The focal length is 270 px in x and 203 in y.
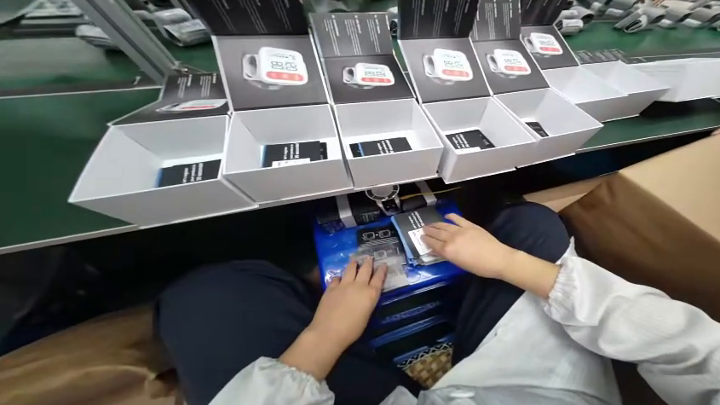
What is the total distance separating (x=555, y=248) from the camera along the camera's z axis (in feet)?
1.16

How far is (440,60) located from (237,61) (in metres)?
0.26

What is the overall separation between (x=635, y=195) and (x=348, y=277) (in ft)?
1.47

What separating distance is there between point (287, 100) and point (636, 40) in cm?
129.7

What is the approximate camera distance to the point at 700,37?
0.61 m

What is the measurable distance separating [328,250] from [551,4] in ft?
2.33

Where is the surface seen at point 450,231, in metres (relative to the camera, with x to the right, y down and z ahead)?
(0.133, 0.058, 0.387)

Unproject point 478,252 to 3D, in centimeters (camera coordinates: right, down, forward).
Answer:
(15.9, 9.0, 35.0)

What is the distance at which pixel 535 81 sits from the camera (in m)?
0.34

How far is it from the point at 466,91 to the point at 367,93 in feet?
0.47

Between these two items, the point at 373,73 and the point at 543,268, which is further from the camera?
the point at 373,73

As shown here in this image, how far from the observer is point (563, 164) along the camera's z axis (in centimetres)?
55.9

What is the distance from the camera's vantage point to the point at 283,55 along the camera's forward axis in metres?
0.34

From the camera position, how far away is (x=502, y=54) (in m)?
0.34

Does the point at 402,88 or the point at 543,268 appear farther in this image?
the point at 402,88

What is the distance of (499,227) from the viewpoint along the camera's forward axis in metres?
0.44

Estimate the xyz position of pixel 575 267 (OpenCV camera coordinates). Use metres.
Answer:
(0.252, 0.106, 0.283)

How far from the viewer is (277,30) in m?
0.33

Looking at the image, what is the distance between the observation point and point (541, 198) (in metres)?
0.54

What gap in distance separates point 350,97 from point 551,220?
0.41 metres
